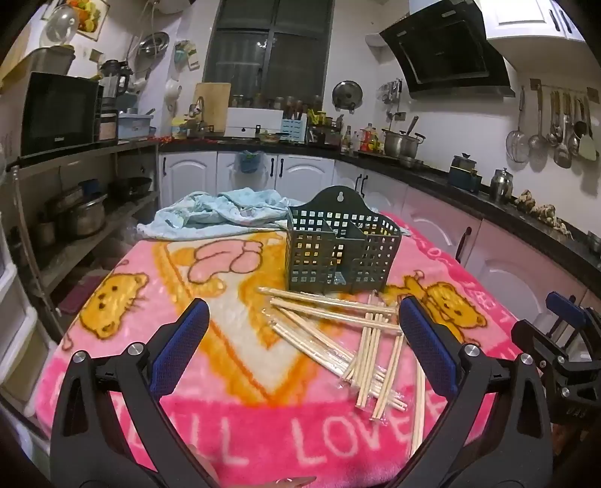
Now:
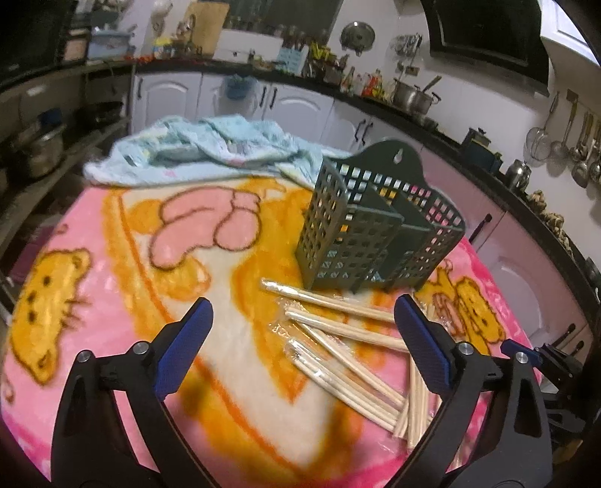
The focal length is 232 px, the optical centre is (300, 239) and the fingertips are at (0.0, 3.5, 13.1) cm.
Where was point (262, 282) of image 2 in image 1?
[257, 288]
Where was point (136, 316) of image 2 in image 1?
[178, 305]
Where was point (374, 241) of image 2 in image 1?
[322, 252]
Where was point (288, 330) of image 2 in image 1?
[272, 312]
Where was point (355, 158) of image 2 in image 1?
[309, 204]
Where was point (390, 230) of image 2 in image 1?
[331, 243]
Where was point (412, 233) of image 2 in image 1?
[351, 244]
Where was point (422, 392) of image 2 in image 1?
[369, 353]
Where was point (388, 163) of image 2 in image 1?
[333, 203]
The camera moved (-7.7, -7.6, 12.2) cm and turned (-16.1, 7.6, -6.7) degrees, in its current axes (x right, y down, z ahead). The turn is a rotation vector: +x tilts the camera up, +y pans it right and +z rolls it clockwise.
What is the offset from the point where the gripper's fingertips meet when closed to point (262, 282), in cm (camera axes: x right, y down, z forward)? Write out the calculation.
In image 1: (257, 288)
Lens distortion: small
Without the rotation = (257, 288) rotated by (16.1, -7.6, 6.7) degrees = (223, 215)
Disparity in y = 215 - 282 = -67 px
Pixels from centre = 215 - 239 = -24 px
Depth = (focal length * move down - pixels from centre * move ahead) / disparity = (232 * (-7.6) - (-24) * 12.2) / (-67) = (-1763.2 - (-292.8)) / (-67) = -1470.4 / (-67) = 21.9 cm
Right of the camera ≈ -3.7 cm
Down from the camera ≈ 4.2 cm
From the fingertips = (right, down, depth) - fingertips = (-3.7, 4.2, 21.9) - (0.0, 3.5, 13.1) = (-3.7, 0.7, 8.8) cm
Would closing now pinch that exact spot? no
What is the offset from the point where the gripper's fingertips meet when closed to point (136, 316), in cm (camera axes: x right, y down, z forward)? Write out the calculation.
In image 1: (178, 305)
Lens distortion: too large to triangulate
Estimated depth ≈ 15.5 cm
Right of the camera ≈ -14.1 cm
Down from the camera ≈ 6.7 cm
From the fingertips = (right, down, depth) - fingertips = (-14.1, 6.7, 15.5) - (0.0, 3.5, 13.1) = (-14.1, 3.2, 2.4) cm
Would closing now pinch that exact spot? no
